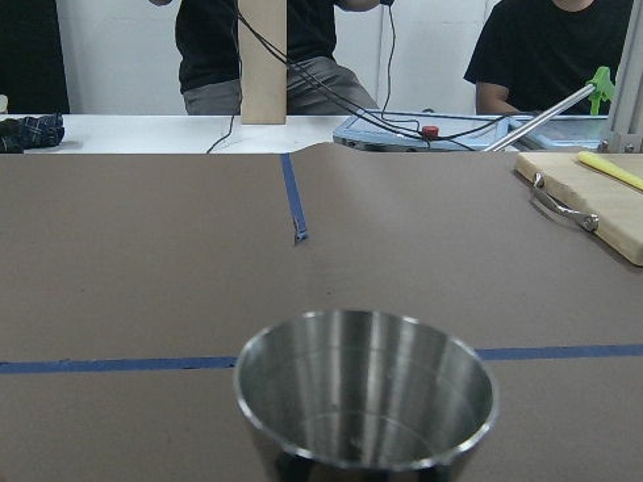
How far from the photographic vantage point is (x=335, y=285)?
1.317 ft

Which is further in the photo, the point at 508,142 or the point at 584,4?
the point at 584,4

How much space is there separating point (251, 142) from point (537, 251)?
0.766 metres

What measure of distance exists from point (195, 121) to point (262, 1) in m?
0.279

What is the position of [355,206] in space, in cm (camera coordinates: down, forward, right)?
(-3.0, 53.7, 3.0)

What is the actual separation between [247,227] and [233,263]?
67mm

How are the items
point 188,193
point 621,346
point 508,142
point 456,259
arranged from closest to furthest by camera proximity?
point 621,346, point 456,259, point 188,193, point 508,142

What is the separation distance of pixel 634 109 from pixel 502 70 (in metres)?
1.190

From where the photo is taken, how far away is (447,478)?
4.43 inches

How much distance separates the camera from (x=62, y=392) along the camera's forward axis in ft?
0.949

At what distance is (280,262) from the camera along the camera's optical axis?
1.411ft

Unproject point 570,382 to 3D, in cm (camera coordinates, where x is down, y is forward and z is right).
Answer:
(7.2, 31.2, 12.5)

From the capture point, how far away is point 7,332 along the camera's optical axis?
0.335 m

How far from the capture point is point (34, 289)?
0.382 meters

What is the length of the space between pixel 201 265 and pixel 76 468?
0.635ft

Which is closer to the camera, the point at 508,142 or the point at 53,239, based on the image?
the point at 53,239

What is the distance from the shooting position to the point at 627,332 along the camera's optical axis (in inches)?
14.12

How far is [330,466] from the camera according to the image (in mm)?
106

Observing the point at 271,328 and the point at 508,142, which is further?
the point at 508,142

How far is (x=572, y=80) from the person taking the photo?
5.749 ft

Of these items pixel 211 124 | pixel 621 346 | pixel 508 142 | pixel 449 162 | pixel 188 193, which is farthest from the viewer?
pixel 211 124

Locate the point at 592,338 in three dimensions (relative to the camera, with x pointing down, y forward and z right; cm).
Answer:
(5.5, 35.3, 15.4)

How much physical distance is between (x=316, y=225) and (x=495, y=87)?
4.814 feet
